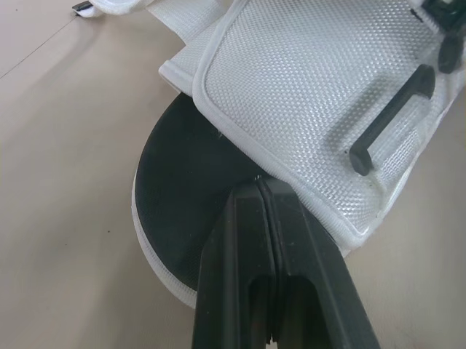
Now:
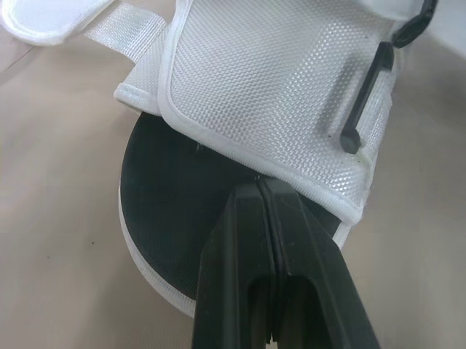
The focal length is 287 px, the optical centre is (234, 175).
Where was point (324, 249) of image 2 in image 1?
on the gripper
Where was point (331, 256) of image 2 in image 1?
on the gripper
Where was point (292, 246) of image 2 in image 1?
on the gripper
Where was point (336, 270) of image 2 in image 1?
on the gripper
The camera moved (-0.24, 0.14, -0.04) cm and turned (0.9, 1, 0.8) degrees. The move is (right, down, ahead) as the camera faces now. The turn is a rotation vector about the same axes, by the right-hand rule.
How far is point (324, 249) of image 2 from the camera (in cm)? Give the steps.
Same point in image 1: it moves with the camera, so can't triangulate
Depth ~ 6.1 cm
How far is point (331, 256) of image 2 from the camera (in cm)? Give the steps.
Same point in image 1: it moves with the camera, so can't triangulate
Depth ~ 6.0 cm
